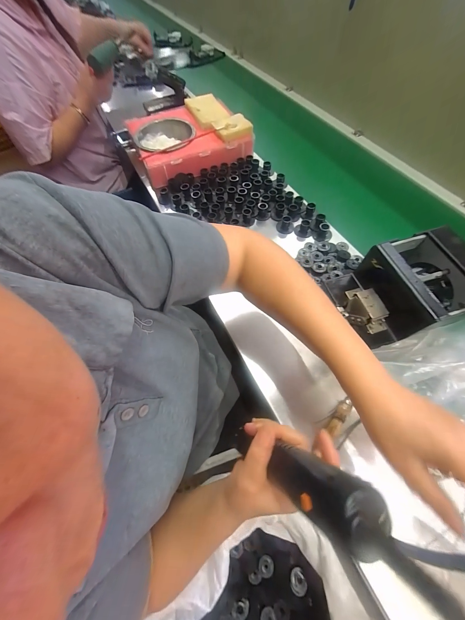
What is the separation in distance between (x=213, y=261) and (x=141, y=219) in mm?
81

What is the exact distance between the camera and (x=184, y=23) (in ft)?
3.780

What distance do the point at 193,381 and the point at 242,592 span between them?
0.365 metres

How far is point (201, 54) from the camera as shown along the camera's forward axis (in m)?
0.911

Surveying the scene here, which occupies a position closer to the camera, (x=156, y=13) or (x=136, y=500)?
(x=136, y=500)

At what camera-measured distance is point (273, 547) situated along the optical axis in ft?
1.284

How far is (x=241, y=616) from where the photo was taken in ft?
1.177

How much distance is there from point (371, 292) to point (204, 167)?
499 mm

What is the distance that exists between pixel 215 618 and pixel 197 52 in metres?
1.644

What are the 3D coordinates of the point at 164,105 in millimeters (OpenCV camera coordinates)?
(-220, -662, 734)

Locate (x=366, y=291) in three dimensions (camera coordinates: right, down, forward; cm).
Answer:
(19.7, -2.8, 33.3)

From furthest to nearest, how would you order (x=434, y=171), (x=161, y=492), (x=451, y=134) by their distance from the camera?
(x=434, y=171) > (x=451, y=134) > (x=161, y=492)

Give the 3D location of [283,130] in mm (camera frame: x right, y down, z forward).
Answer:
(180, -637, 804)

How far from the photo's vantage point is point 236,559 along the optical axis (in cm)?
38.3

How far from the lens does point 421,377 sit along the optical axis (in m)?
0.258

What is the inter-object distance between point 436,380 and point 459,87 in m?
1.116

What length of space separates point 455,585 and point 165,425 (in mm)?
391

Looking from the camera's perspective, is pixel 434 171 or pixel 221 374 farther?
pixel 434 171

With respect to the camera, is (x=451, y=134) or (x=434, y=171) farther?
(x=434, y=171)

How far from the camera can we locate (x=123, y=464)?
228 millimetres

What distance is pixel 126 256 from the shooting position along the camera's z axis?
19.6cm

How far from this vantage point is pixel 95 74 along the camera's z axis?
58.9 cm

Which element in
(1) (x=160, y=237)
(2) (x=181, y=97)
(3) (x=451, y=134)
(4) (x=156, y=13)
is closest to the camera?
(1) (x=160, y=237)
